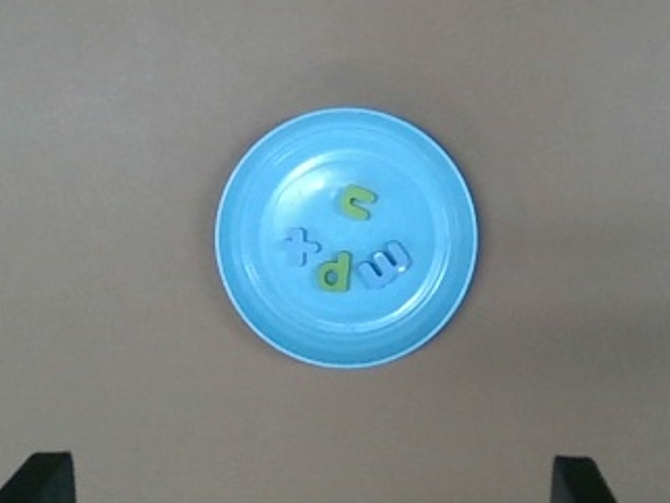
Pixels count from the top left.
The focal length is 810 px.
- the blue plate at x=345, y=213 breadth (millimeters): 200
